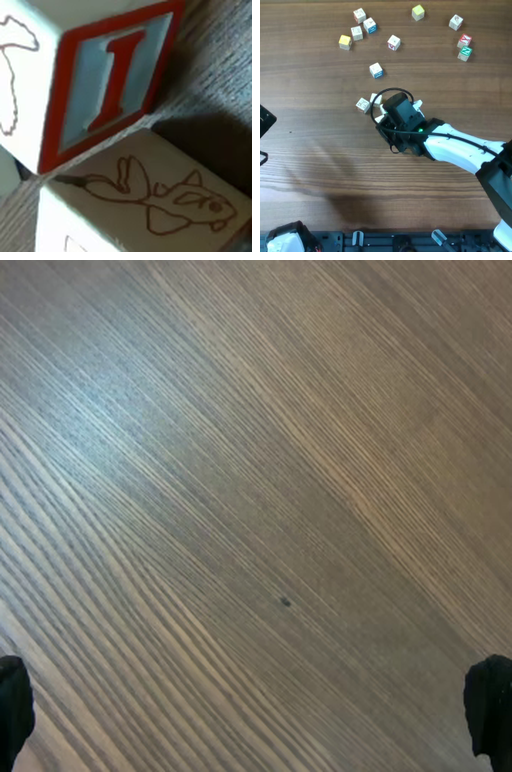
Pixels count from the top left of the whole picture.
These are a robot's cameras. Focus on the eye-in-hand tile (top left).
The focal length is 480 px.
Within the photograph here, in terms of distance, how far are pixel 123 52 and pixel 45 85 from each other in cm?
1.6

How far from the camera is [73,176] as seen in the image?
87 mm

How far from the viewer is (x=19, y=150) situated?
8.5 cm

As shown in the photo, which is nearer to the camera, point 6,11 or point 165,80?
point 6,11

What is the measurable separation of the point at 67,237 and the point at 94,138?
0.019 meters

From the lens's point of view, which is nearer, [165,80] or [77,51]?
[77,51]

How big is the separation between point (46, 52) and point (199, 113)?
3.6cm

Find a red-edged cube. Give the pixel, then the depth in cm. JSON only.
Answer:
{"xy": [45, 33], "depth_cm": 6.8}

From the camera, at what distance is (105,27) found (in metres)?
0.073

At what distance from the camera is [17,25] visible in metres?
0.072

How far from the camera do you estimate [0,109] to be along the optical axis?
0.083 metres

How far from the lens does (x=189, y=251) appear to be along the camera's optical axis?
78 millimetres

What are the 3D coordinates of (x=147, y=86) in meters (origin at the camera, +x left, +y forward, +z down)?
(-0.005, 0.095, -0.008)

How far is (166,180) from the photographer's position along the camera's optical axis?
0.299 feet

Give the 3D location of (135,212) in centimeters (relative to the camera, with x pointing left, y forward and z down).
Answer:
(-0.2, 8.3, 1.5)

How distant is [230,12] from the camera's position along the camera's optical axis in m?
0.081
